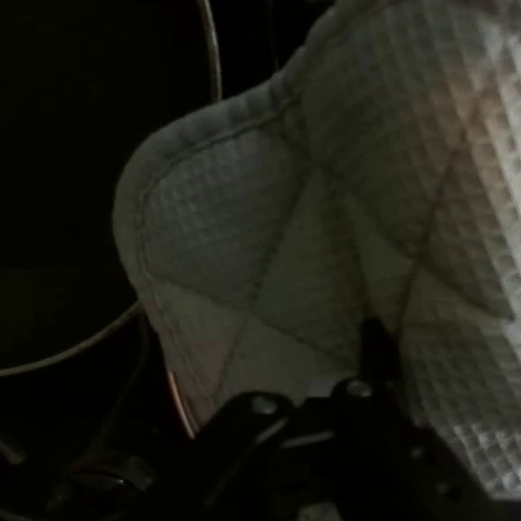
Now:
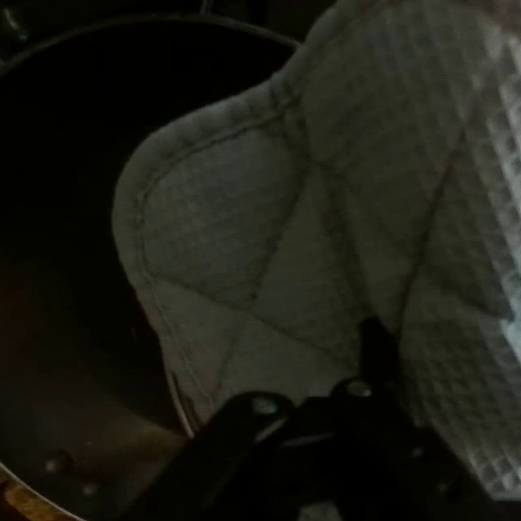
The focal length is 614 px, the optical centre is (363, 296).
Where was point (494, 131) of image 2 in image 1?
moved
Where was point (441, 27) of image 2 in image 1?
moved
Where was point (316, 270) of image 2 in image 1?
moved
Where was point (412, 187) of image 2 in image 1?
moved
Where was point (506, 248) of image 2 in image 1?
moved
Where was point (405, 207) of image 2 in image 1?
moved
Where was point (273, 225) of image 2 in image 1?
moved
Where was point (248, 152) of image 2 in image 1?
moved
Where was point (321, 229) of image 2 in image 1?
moved
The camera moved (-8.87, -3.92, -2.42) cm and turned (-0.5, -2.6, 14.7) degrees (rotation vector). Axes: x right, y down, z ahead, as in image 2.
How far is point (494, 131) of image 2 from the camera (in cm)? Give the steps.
Same point in image 1: it moved, so can't triangulate
Depth by eye ≈ 12.1 cm
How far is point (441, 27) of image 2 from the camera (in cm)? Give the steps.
Same point in image 1: it moved, so can't triangulate
Depth by eye ≈ 12.0 cm
